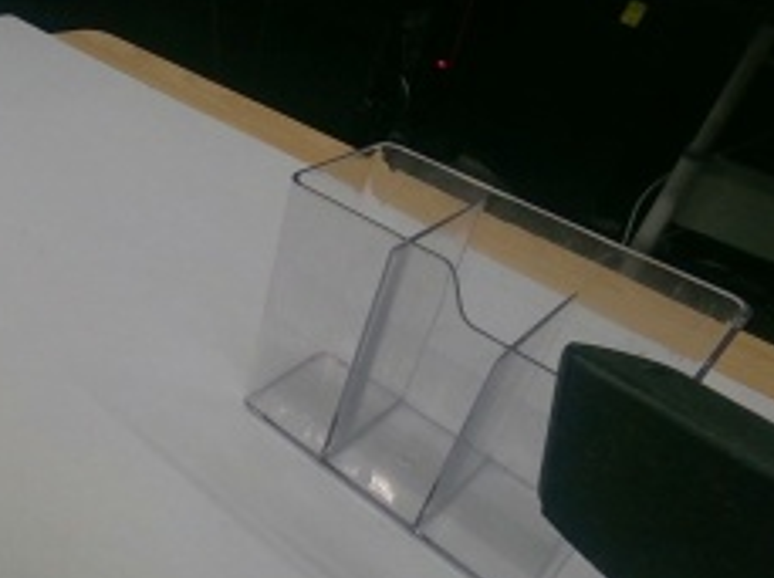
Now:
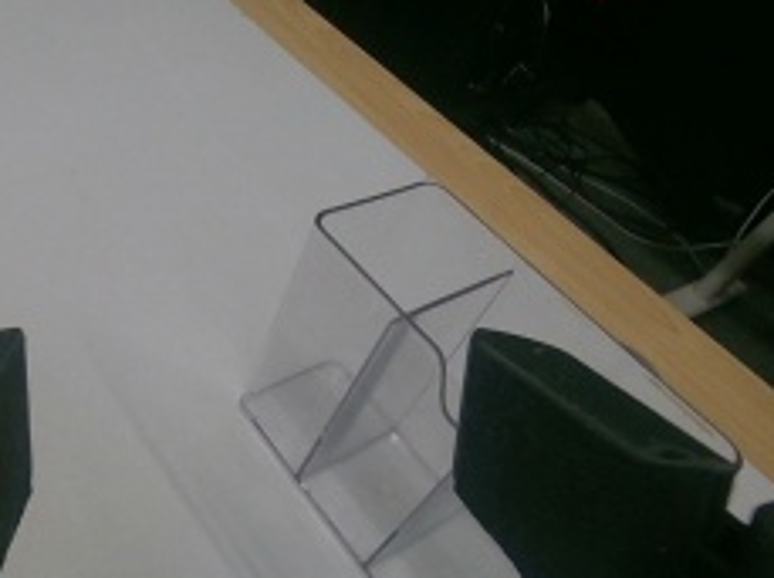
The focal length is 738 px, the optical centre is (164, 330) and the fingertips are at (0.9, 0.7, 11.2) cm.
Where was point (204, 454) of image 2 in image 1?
[223, 457]
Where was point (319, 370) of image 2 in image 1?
[314, 362]
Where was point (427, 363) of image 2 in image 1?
[438, 274]
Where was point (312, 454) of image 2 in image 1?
[331, 436]
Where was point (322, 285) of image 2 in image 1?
[312, 244]
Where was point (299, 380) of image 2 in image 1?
[297, 374]
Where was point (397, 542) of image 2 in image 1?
[437, 498]
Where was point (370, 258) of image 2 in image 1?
[357, 199]
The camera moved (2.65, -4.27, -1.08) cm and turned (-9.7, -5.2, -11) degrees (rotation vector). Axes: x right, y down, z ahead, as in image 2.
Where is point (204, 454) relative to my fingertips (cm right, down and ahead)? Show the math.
Match in image 1: (223, 457)
Lens distortion: small
With the camera's turn undone = (223, 457) rotated by (9.7, 5.2, 11) degrees = (276, 347)
Disparity in y = 347 - 454 = -107 px
Pixels from centre = 347 - 330 = 17 px
Depth = (focal length * move down - pixels from centre * move ahead) / disparity = (738 * (-4.27) - 17 * (-1.08)) / (-107) = (-3151.26 - (-18.36)) / (-107) = -3132.9 / (-107) = 29.3 cm
Right of the camera = (x - centre x) * depth / focal length = (204 - 164) * 29.3 / 738 = 1.6 cm
Down from the camera = (y - centre y) * depth / focal length = (454 - 330) * 29.3 / 738 = 4.9 cm
Offset = (right, down, depth) - fingertips = (1.6, 4.9, 29.3) - (0.9, 0.7, 11.2) = (0.7, 4.2, 18.1) cm
If I closed now, would that point be between the fingertips? no
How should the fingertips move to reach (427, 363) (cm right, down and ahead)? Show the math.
Match in image 1: (438, 274)
Lens distortion: small
With the camera's turn undone = (438, 274) rotated by (9.7, 5.2, 11) degrees = (542, 206)
Disparity in y = 206 - 363 = -157 px
Pixels from centre = 206 - 330 = -124 px
Depth = (focal length * move down - pixels from centre * move ahead) / disparity = (738 * (-4.27) - (-124) * (-1.08)) / (-157) = (-3151.26 - 133.92) / (-157) = -3285.18 / (-157) = 20.9 cm
Right of the camera = (x - centre x) * depth / focal length = (427 - 164) * 20.9 / 738 = 7.4 cm
Down from the camera = (y - centre y) * depth / focal length = (363 - 330) * 20.9 / 738 = 0.9 cm
Offset = (right, down, depth) - fingertips = (7.4, 0.9, 20.9) - (0.9, 0.7, 11.2) = (6.5, 0.2, 9.7) cm
If I closed now, would that point be between the fingertips? no
